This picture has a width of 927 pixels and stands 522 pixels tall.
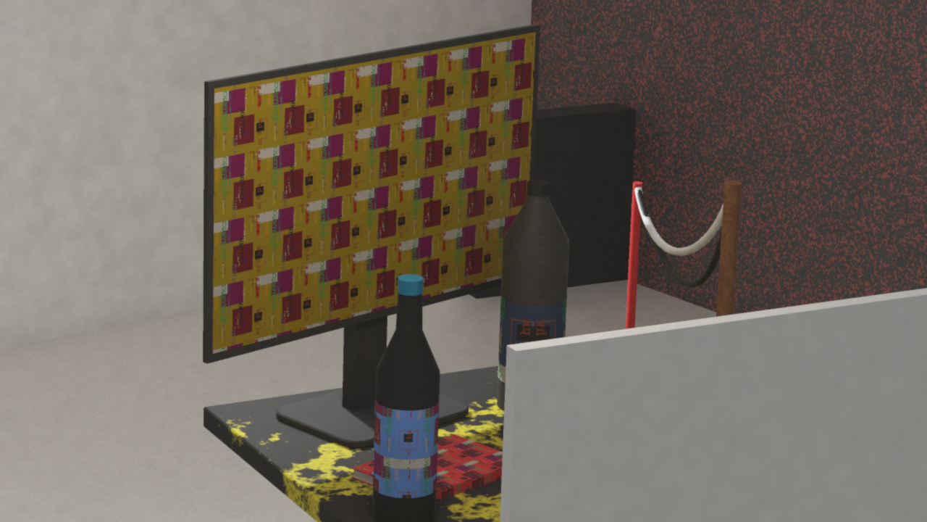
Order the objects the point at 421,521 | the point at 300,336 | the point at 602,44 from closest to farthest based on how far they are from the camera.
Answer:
the point at 421,521
the point at 300,336
the point at 602,44

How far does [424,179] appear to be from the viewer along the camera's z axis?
11.613 ft

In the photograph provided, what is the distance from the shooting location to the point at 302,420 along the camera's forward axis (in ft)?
11.553

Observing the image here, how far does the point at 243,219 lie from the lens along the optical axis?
10.922 feet

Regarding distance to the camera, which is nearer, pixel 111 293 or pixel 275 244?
pixel 275 244

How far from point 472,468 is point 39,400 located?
258.4 cm

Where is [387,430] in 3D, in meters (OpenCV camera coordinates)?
(-0.090, 0.199, 3.175)

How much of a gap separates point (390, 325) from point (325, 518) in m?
3.093

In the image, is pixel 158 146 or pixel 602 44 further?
pixel 602 44

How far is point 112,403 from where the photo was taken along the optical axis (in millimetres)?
5777

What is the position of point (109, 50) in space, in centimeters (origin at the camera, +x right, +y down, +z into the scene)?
(-80.0, -47.6, 609.0)

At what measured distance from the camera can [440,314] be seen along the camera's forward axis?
6450mm

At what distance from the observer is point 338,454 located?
3.434m

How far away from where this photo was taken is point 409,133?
3501 millimetres

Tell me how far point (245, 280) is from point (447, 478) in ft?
1.153

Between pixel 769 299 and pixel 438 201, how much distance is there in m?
2.923

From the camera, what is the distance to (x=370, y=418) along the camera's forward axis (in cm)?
353.8

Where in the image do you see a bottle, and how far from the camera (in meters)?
(532, 277), 3.541 meters
